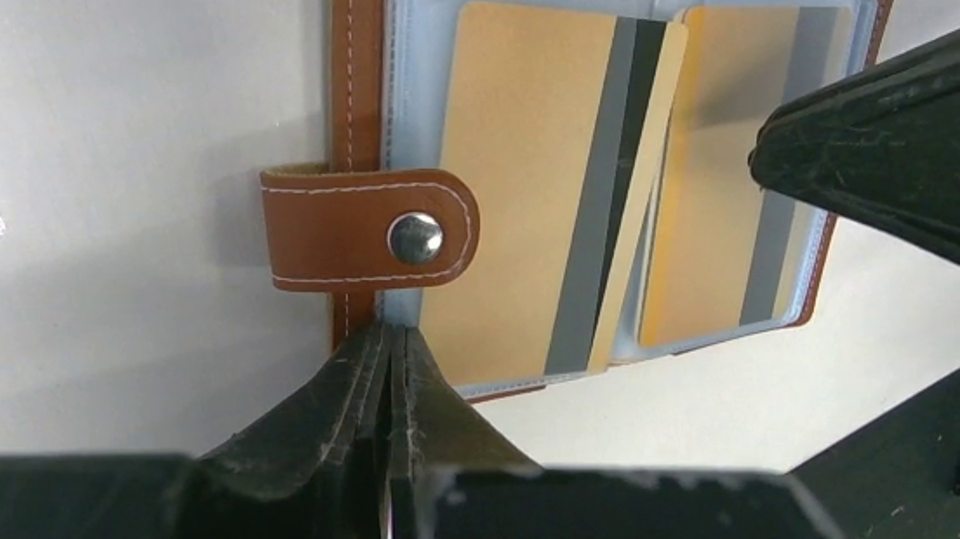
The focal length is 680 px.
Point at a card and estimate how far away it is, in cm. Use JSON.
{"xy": [557, 94], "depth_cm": 14.2}
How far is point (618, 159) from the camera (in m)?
0.153
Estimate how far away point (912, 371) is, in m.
0.271
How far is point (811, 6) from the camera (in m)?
0.163
